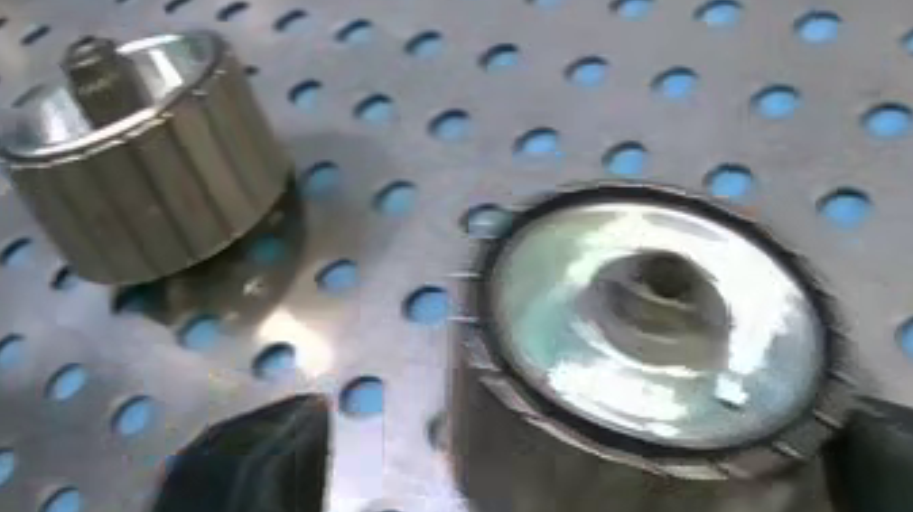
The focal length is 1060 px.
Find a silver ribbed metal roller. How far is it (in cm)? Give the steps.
Location: (147, 163)
Edge pixels: (73, 44), (212, 254)
Apparent span = sqrt((212 - 73)**2 + (254 - 44)**2) = 252 px
Real span ~ 4.0 cm
Depth = focal length * real span / apparent span = 1060 * 4.0 / 252 = 16.8 cm
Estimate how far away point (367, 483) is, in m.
0.14
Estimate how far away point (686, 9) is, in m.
0.18
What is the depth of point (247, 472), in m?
0.08
